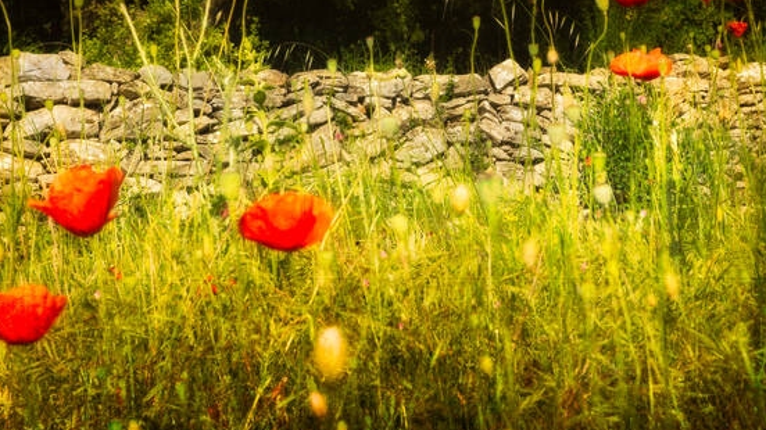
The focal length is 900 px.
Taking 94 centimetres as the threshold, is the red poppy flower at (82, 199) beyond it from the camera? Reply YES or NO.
NO.
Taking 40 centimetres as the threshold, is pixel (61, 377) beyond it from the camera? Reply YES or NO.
YES.
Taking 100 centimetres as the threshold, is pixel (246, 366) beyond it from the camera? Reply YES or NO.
NO.
